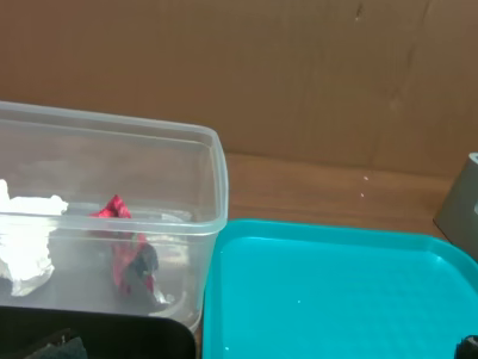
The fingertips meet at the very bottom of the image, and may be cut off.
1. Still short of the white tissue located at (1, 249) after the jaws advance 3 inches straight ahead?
yes
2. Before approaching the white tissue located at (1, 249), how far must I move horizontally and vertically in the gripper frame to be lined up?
Shift 16.7 centimeters to the left and 5.2 centimeters down.
